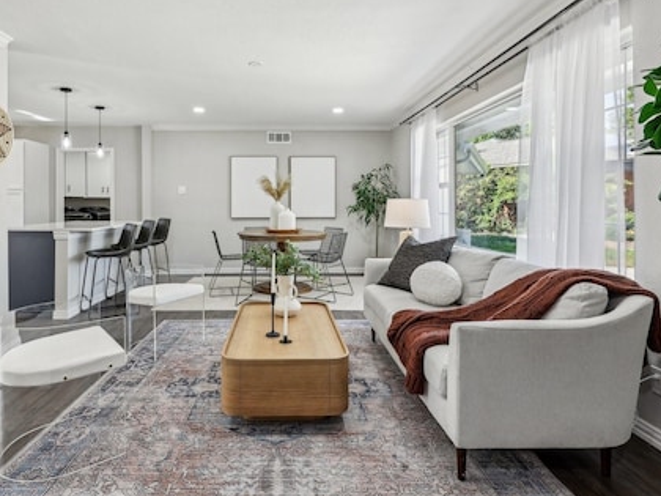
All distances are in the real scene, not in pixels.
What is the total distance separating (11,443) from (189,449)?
898mm

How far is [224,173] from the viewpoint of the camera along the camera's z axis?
22.7ft

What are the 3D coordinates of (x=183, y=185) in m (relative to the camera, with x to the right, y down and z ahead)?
(-2.48, -1.07, 6.87)

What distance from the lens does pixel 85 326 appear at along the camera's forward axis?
6.67 feet

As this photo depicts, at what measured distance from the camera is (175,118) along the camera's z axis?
20.3 feet

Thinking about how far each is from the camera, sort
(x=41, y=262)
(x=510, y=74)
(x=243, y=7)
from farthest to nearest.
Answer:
1. (x=41, y=262)
2. (x=510, y=74)
3. (x=243, y=7)

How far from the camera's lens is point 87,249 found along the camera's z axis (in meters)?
4.44

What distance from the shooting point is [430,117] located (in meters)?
5.13

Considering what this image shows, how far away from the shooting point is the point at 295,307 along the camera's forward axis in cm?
297

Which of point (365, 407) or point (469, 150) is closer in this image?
point (365, 407)

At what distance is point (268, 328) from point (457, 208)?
2995 millimetres

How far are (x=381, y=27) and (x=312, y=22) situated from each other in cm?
53

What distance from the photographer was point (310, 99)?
5.25 meters

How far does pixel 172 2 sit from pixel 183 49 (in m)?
0.86

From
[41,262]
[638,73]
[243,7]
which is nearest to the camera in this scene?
[638,73]

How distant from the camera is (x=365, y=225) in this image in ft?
23.9

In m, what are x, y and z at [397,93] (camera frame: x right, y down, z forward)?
(0.78, -1.86, 5.07)

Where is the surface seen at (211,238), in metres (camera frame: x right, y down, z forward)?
(-2.02, -0.18, 7.00)

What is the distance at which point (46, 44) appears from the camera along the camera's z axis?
3.21 meters

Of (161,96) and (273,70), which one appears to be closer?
(273,70)

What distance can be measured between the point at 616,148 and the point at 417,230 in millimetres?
3198

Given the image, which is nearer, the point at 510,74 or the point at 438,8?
the point at 438,8

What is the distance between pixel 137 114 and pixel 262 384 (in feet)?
16.7
